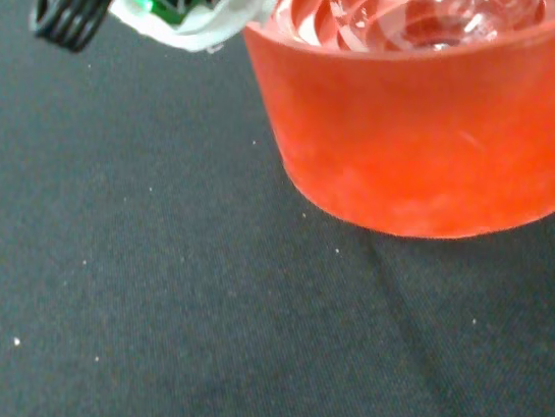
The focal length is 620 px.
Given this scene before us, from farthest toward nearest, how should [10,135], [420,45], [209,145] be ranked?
[10,135] → [209,145] → [420,45]

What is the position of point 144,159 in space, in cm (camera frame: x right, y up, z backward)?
(-4.1, 1.5, -19.2)

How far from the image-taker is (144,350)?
14.2cm

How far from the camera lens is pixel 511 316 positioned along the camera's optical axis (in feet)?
0.415

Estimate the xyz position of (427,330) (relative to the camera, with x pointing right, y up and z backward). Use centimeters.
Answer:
(3.1, -2.5, -12.9)

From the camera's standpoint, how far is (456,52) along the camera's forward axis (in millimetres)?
110

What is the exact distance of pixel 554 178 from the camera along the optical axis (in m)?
0.133

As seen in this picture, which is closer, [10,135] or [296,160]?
[296,160]

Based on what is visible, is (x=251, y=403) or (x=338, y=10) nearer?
(x=251, y=403)

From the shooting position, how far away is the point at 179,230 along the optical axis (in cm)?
16.6

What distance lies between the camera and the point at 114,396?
0.135 meters

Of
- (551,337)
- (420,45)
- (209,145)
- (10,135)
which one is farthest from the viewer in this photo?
(10,135)

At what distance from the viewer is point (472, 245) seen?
0.463 feet

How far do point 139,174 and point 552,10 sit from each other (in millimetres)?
118

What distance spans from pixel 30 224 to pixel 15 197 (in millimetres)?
16

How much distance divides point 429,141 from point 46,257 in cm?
10.8

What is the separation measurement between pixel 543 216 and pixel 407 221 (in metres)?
0.030

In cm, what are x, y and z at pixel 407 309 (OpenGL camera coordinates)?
(2.8, -2.2, -13.3)

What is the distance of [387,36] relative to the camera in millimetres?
148

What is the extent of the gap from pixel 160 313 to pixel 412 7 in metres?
0.094

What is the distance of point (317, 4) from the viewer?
0.518ft

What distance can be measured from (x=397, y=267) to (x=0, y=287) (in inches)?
4.11

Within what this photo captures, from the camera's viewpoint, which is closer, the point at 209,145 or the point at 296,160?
the point at 296,160
